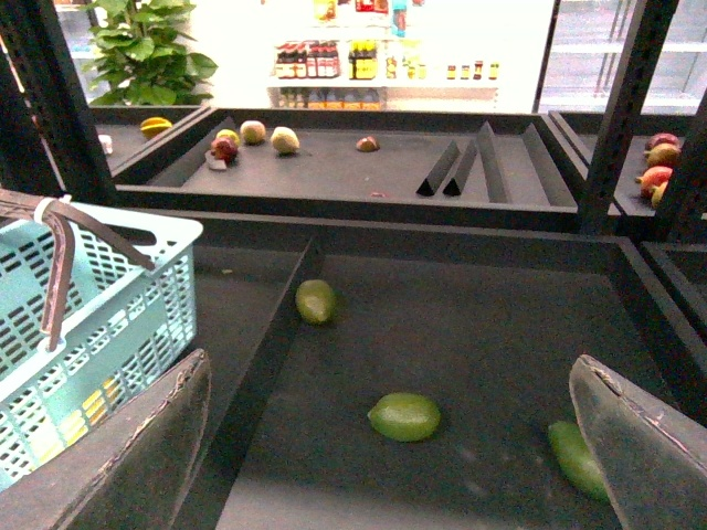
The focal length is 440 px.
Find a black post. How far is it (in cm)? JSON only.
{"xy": [652, 19], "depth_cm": 62.9}
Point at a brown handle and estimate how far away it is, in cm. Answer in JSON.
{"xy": [16, 204], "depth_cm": 41.7}
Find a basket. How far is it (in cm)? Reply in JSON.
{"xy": [128, 322], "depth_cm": 50.5}
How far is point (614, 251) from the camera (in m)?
0.80
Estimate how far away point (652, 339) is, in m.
0.65
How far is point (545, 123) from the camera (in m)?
1.39
